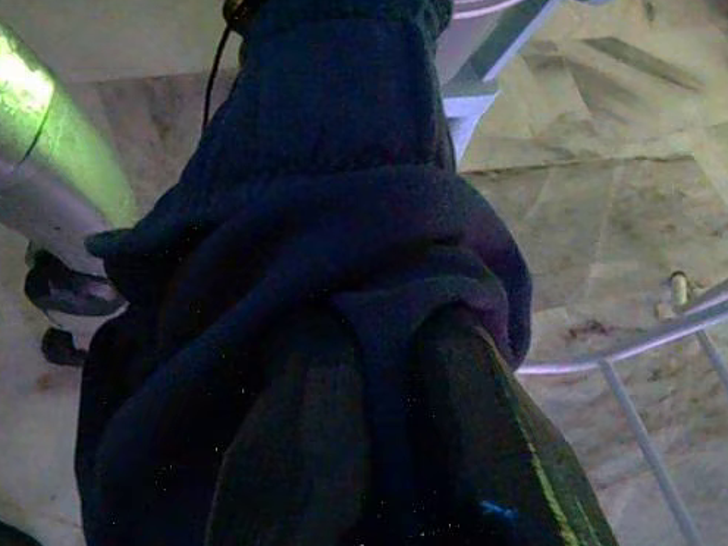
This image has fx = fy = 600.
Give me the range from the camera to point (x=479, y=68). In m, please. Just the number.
0.87
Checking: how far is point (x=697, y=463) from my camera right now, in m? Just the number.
1.03
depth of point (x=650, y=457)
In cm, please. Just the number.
84
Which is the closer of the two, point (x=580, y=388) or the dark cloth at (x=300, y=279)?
dark cloth at (x=300, y=279)
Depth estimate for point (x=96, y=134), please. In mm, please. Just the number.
388
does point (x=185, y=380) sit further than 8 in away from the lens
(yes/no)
No.
